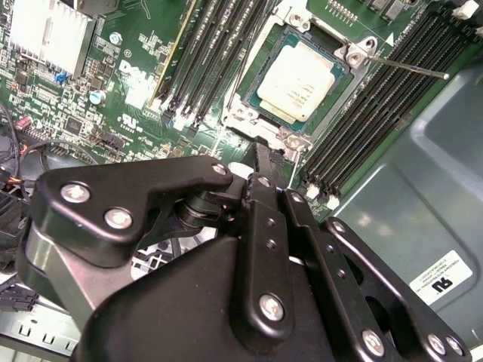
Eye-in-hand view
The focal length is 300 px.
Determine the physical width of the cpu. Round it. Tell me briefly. To fit around the cpu, the fingers should spread 4 centimetres.
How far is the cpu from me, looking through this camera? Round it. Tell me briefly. From where the picture was taken, the cpu is about 20 centimetres away.
